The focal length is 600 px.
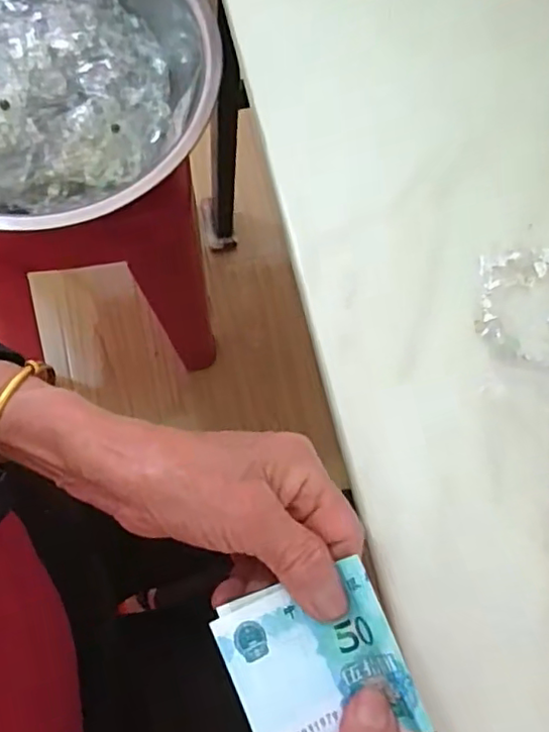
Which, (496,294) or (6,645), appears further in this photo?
(496,294)

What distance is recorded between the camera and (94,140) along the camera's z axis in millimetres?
620

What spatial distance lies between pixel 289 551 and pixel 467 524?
0.377 ft

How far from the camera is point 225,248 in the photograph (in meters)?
1.207

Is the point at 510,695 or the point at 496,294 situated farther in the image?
the point at 496,294

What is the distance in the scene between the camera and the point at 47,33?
0.648 meters

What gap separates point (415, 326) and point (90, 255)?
0.486 metres

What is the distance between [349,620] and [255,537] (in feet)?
0.186

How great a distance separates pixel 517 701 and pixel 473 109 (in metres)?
0.326

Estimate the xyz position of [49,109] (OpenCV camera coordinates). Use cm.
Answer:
(-23.5, -26.6, 63.0)

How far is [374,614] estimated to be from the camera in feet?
0.792

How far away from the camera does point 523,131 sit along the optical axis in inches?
14.98

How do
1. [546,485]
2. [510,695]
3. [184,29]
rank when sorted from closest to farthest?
[510,695]
[546,485]
[184,29]

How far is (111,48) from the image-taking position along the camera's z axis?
0.664m

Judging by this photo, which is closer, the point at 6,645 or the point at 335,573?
the point at 335,573

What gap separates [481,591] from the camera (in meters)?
0.301

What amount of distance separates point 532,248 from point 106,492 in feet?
0.869

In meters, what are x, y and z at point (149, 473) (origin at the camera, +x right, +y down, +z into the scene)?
(-0.051, 0.044, 0.239)

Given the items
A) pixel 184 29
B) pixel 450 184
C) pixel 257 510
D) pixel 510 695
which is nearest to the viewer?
pixel 257 510

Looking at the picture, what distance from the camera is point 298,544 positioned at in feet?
0.788

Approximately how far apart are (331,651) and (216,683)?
26.5 centimetres

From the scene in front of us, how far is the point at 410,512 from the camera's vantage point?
31.1 centimetres

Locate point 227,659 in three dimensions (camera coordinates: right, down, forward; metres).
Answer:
(-0.019, 0.115, 0.230)
